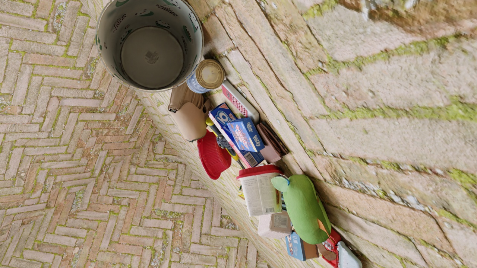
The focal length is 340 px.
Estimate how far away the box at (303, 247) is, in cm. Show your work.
Edge pixels: (286, 236), (318, 257)
Physical size ≈ 12.2 cm
Apparent size = √((318 - 286)² + (257 - 236)²) = 38 px
Depth = focal length × physical size / apparent size = 340 × 12.2 / 38 = 109.2 cm
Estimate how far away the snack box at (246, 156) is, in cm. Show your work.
Edge pixels: (215, 107), (258, 164)
Physical size ≈ 21.2 cm
Apparent size = √((258 - 215)² + (164 - 107)²) = 71 px
Depth = focal length × physical size / apparent size = 340 × 21.2 / 71 = 101.5 cm
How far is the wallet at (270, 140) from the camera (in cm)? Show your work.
Edge pixels: (256, 125), (281, 159)
Physical size ≈ 10.6 cm
Apparent size = √((281 - 256)² + (159 - 125)²) = 42 px
Depth = focal length × physical size / apparent size = 340 × 10.6 / 42 = 85.8 cm
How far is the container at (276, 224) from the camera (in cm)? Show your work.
Edge pixels: (258, 226), (291, 226)
Physical size ≈ 11.0 cm
Apparent size = 291 - 258 = 33 px
Depth = focal length × physical size / apparent size = 340 × 11.0 / 33 = 113.3 cm
